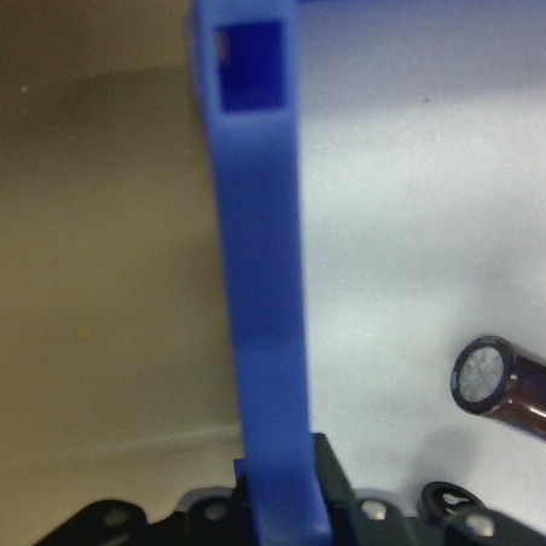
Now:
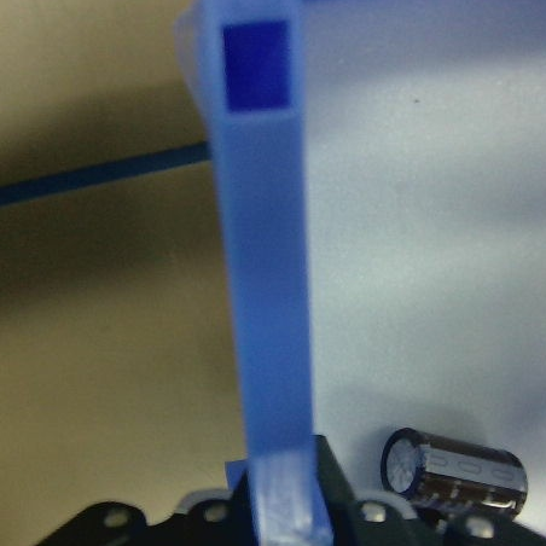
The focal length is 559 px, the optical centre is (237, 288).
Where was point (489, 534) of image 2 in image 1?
on the gripper
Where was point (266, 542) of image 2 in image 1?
moved
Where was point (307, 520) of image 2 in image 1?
moved
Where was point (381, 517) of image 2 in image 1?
on the gripper
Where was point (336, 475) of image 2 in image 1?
on the gripper
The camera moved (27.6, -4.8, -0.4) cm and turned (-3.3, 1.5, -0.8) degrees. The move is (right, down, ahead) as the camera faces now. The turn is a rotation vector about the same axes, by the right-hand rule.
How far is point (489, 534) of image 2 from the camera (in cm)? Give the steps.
Match in image 1: it moves with the camera, so can't triangulate
Estimated depth: about 10.1 cm
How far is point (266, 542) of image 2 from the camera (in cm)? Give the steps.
Match in image 1: it moved, so can't triangulate
Estimated depth: about 10.5 cm
